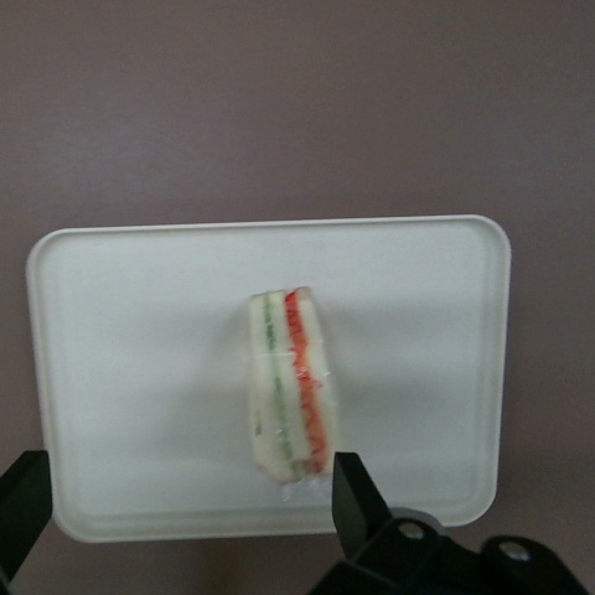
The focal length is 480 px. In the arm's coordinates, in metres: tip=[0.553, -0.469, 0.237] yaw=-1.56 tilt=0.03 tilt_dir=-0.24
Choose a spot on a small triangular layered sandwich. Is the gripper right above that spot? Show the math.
Small triangular layered sandwich: pixel (290, 386)
Spot straight below the gripper: (212, 331)
Offset right in the picture: about 0.058 m
Offset up in the picture: about -0.033 m
Picture right, in the arm's axes = (cos(yaw), sin(yaw)) = (cos(-1.56), sin(-1.56)) = (0.011, -1.000)
Picture up, in the arm's axes = (-sin(yaw), cos(yaw)) = (1.000, 0.011)
Move = offset right * picture right + offset up * picture up = 0.058 * (0.011, -1.000) + (-0.033) * (1.000, 0.011) = (-0.032, -0.058) m
Goal = tip + move = (0.553, -0.469) + (-0.032, -0.058) = (0.521, -0.527) m
Distance to move = sqrt((-0.032)^2 + (-0.058)^2) = 0.066 m
Lined up (within 0.02 m)? 0.066 >= 0.02, so no
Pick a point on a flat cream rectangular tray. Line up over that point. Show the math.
Flat cream rectangular tray: pixel (129, 358)
Spot straight below the gripper: (212, 331)
Offset right in the picture: about -0.067 m
Offset up in the picture: about -0.022 m
Picture right, in the arm's axes = (cos(yaw), sin(yaw)) = (cos(-1.56), sin(-1.56)) = (0.011, -1.000)
Picture up, in the arm's axes = (-sin(yaw), cos(yaw)) = (1.000, 0.011)
Move = offset right * picture right + offset up * picture up = -0.067 * (0.011, -1.000) + (-0.022) * (1.000, 0.011) = (-0.023, 0.067) m
Goal = tip + move = (0.553, -0.469) + (-0.023, 0.067) = (0.530, -0.402) m
Distance to move = sqrt((-0.023)^2 + 0.067^2) = 0.071 m
Lined up before moving (within 0.02 m)? 0.071 >= 0.02, so no
